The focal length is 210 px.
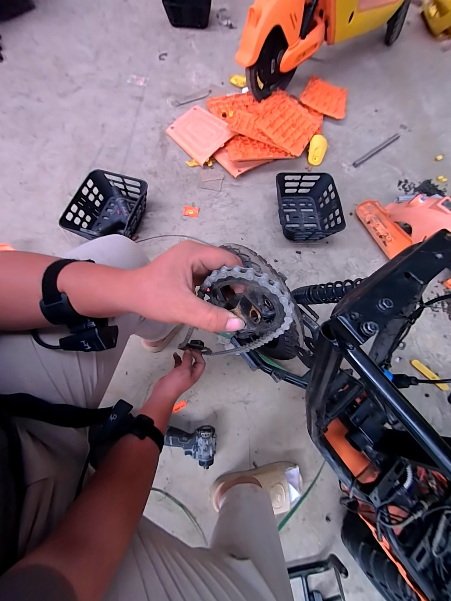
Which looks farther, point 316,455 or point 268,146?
point 268,146

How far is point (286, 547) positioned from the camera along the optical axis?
628mm

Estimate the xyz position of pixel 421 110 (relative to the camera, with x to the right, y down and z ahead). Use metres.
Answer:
(1.209, -1.172, 1.300)

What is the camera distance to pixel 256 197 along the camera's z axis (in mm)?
1026

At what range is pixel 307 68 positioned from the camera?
4.650 ft

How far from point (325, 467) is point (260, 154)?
4.334 ft

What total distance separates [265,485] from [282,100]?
177.2 cm

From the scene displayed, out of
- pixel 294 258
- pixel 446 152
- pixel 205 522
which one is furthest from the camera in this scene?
pixel 446 152

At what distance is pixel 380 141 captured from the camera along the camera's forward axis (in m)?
1.190

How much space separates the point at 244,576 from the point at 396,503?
37.4 centimetres

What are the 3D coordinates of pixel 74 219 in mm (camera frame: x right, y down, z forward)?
(-612, -327, 852)

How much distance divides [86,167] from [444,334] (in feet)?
5.661

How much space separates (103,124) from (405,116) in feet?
5.770

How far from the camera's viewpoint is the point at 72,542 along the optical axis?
0.791ft

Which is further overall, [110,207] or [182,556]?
[110,207]

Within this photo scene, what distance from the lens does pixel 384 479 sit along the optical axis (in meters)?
0.441

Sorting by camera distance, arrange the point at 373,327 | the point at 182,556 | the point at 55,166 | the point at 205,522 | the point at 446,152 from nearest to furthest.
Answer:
the point at 373,327
the point at 182,556
the point at 205,522
the point at 55,166
the point at 446,152

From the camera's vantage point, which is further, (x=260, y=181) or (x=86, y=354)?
(x=260, y=181)

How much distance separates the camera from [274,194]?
104.3 centimetres

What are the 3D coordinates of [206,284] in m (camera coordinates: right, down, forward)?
(-0.018, -0.015, 0.208)

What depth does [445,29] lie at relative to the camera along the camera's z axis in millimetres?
1464

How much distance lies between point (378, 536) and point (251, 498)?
27.6 cm

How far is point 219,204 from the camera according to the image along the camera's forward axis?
1005 millimetres
